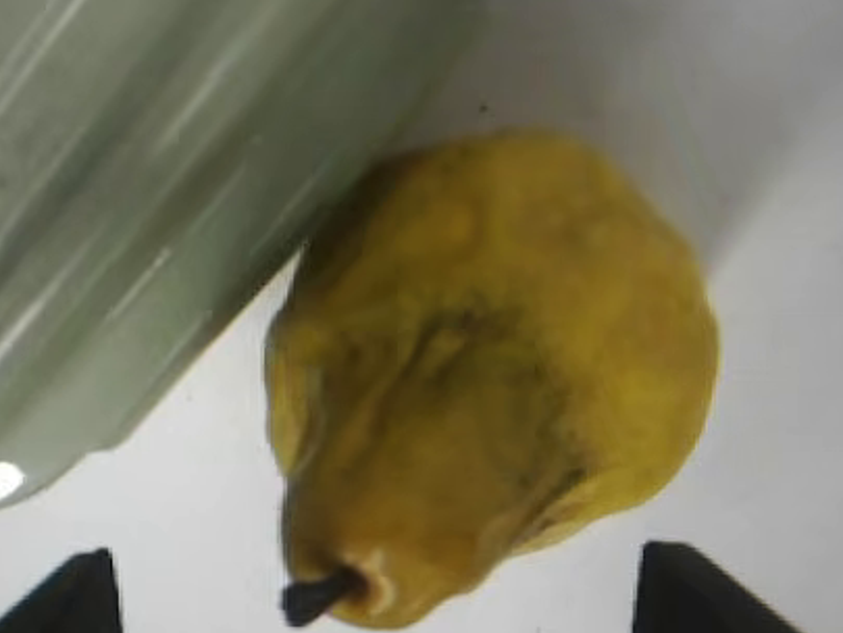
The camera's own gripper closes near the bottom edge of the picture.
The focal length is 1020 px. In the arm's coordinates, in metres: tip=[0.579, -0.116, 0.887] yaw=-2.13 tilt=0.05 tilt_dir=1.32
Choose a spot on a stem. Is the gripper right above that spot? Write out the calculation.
Stem: at (317, 598)
Spot straight below the gripper: (375, 585)
Gap right in the picture: about -0.007 m
Gap up in the picture: about 0.000 m
Picture right, in the arm's axes = (cos(yaw), sin(yaw)) = (cos(-2.13), sin(-2.13)) = (-0.531, -0.848)
Picture up, in the arm's axes = (-sin(yaw), cos(yaw)) = (0.848, -0.531)
Move = gap right * picture right + gap up * picture up = -0.007 * (-0.531, -0.848) + 0.000 * (0.848, -0.531) = (0.004, 0.006) m
Target = tip + move = (0.579, -0.116) + (0.004, 0.006) = (0.583, -0.110) m
Distance to move = sqrt(0.004^2 + 0.006^2) = 0.007 m
Lined up (within 0.02 m)? 0.007 < 0.02, so yes
